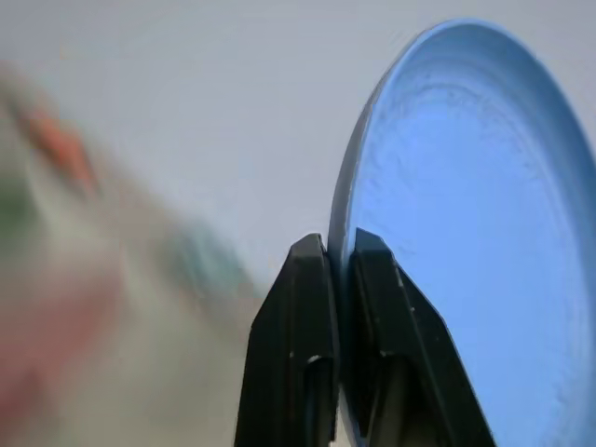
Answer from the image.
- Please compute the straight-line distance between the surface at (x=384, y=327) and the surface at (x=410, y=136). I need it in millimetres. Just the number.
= 92
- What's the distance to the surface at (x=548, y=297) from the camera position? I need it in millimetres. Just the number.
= 181
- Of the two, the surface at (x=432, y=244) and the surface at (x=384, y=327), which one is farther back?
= surface at (x=432, y=244)
